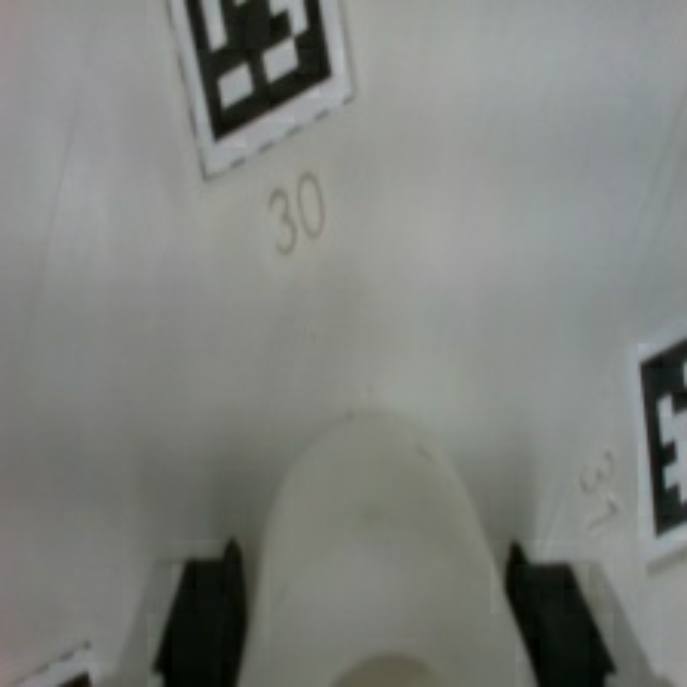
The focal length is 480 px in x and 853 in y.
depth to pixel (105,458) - 132 mm
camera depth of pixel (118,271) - 128 mm
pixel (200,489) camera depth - 135 mm
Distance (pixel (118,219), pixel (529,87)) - 109 mm
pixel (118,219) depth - 126 mm
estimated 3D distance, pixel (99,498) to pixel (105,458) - 7 mm
